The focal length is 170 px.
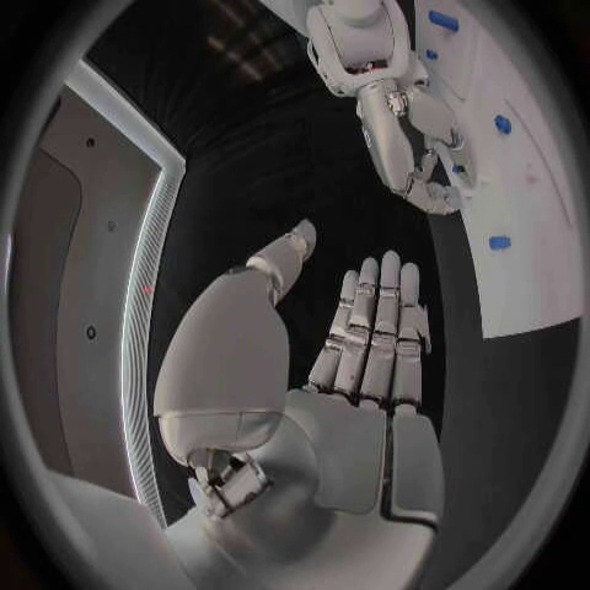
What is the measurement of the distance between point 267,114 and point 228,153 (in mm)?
414

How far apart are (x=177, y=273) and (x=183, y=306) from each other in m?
0.25

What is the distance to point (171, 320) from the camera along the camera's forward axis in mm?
963

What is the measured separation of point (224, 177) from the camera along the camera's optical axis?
3.504 ft

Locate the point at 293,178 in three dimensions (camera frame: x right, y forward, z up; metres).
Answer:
(-0.028, 0.818, 0.494)

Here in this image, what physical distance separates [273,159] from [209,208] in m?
0.53

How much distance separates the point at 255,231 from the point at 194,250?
513mm

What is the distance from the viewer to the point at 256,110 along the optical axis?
1.12m

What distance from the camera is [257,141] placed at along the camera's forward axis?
3.359ft

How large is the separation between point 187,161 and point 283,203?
1.63 m

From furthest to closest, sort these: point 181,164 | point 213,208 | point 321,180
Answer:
1. point 181,164
2. point 213,208
3. point 321,180

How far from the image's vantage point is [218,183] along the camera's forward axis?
1.08 metres

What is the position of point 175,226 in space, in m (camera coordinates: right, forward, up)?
(-1.091, 1.214, 0.484)

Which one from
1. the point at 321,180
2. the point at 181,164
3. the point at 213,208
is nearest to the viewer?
the point at 321,180

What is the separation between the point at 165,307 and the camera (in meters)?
1.02

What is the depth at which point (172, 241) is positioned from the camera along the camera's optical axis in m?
1.17

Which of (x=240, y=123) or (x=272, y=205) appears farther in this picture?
(x=240, y=123)

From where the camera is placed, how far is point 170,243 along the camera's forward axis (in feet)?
3.88

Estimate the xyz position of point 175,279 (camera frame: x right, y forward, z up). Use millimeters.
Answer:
(-894, 1032, 90)

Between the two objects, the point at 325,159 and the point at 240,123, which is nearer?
the point at 325,159

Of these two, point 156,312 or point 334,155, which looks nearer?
point 334,155

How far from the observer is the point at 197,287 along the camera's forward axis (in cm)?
92.1

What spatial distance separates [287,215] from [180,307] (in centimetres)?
83.3
